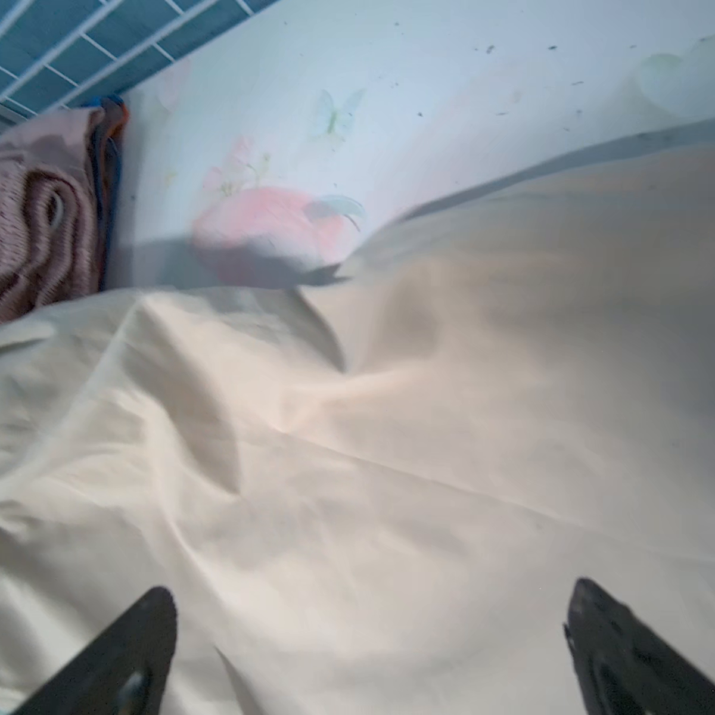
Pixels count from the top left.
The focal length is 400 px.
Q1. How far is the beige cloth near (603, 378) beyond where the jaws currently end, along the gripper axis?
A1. approximately 9.3 cm

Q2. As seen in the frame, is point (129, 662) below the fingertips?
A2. yes

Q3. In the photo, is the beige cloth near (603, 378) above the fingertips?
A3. yes

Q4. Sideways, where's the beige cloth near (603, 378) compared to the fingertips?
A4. right 10.6 cm

